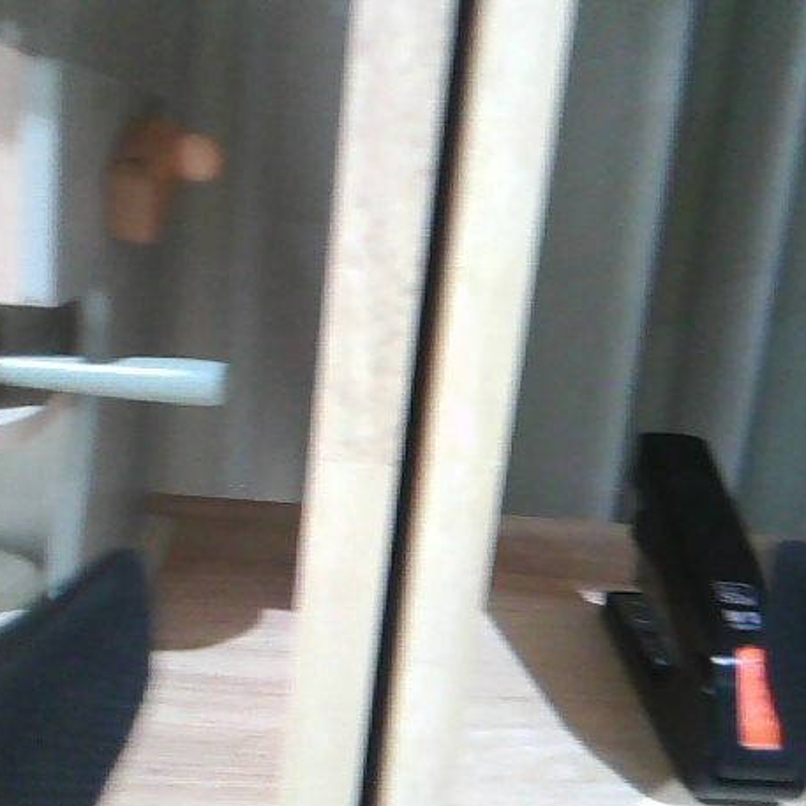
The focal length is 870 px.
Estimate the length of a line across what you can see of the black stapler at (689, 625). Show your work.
True size ≈ 15.3 cm
Endpoints: (653, 434), (724, 803)
Apparent size = √((724 − 653)² + (803 − 434)²) = 376 px
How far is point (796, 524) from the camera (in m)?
0.635
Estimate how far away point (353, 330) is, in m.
0.166
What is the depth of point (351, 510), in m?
0.177
